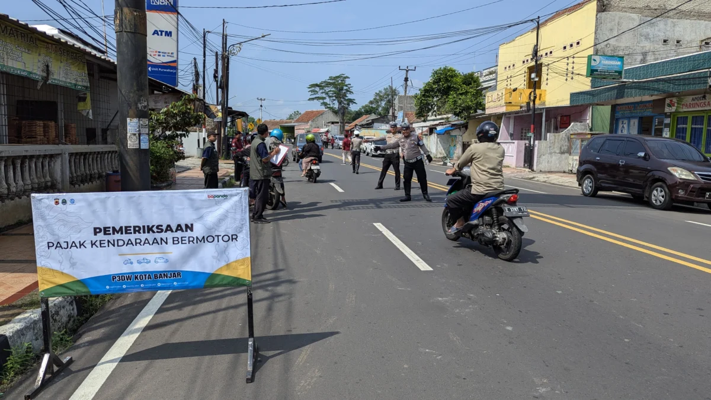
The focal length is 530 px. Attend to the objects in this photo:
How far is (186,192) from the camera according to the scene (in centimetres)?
382

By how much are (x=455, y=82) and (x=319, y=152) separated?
93.2 feet

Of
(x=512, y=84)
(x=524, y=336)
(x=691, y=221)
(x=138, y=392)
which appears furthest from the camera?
(x=512, y=84)

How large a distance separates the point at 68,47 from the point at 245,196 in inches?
303

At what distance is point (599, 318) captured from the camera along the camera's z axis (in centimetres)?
476

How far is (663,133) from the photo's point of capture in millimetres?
20953

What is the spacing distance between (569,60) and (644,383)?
92.4 feet

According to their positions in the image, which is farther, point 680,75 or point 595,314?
point 680,75

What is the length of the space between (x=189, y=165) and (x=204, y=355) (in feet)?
78.5

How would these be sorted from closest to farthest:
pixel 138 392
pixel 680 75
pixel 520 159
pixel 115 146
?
pixel 138 392 < pixel 115 146 < pixel 680 75 < pixel 520 159

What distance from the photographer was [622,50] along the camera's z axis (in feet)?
89.2

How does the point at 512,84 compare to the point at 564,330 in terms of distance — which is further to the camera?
the point at 512,84

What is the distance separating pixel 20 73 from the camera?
27.7 ft

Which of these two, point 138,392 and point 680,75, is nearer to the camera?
point 138,392

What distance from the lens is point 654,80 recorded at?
64.0 feet

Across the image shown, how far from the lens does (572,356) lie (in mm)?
3973

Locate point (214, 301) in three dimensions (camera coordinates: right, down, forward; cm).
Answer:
(-146, 105, 545)

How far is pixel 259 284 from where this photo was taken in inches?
236

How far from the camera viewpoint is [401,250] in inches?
295

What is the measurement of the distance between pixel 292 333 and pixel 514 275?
9.79 feet

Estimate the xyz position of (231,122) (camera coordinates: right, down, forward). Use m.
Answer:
(-9.93, -6.24, 42.38)

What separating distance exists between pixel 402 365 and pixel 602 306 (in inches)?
94.3

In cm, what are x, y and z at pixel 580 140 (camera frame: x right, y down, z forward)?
(1000, -266, 2341)
